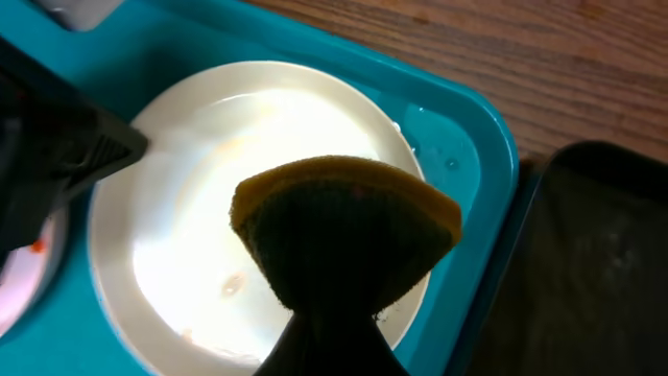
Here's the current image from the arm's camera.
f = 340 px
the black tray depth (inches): 7.6
